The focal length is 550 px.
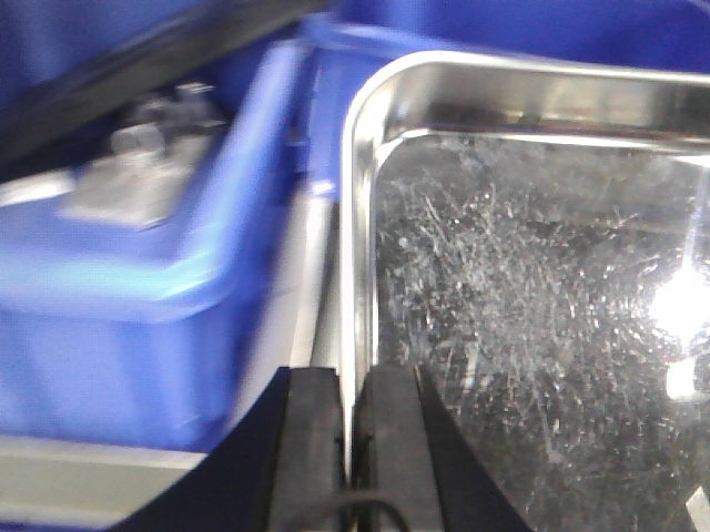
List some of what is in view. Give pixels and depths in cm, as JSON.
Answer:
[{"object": "side bin", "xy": [133, 300], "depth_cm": 24.2}, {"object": "held tray", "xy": [523, 331], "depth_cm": 15.2}]

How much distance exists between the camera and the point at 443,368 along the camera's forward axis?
0.146 m

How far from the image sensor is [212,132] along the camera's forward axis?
0.648 metres

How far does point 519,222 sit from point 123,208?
0.468 meters

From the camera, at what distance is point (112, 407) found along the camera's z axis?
12.66 inches

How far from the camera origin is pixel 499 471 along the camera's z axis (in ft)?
0.476

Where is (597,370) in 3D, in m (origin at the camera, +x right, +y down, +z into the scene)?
(0.071, 0.036, 0.151)

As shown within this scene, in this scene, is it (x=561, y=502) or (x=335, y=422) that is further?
(x=561, y=502)

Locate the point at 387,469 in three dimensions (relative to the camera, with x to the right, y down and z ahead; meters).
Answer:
(0.007, 0.032, 0.077)

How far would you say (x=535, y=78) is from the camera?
0.182 m

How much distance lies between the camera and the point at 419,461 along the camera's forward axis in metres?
0.078

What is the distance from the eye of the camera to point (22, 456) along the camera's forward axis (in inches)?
13.59

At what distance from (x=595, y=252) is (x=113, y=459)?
0.320 meters

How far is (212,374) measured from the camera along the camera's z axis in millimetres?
330

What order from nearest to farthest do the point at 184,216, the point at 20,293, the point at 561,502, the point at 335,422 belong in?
the point at 335,422, the point at 561,502, the point at 20,293, the point at 184,216

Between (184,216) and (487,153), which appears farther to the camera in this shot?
(184,216)

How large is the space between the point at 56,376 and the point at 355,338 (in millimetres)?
247

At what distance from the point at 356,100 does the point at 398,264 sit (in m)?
0.059
